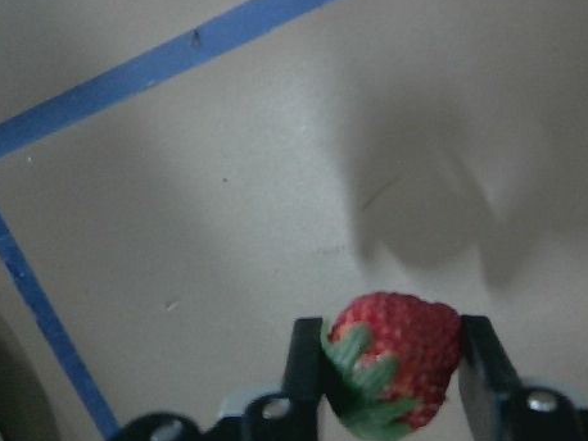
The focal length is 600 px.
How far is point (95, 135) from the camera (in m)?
0.187
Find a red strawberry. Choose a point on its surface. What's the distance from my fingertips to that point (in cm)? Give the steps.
Where the fingertips would meet: at (391, 353), depth ≈ 16.0 cm
Red strawberry: at (393, 342), depth ≈ 13.0 cm
Ahead = object depth − fingertip depth = 13.0 − 16.0 = -3.0 cm
Right of the fingertips ≈ -0.2 cm
Down from the fingertips ≈ -1.3 cm
Total distance = √(ahead² + right² + down²) = √((-3.0)² + (-0.2)² + (-1.3)²) = 3.3 cm
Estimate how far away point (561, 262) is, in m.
0.168
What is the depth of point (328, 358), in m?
0.135
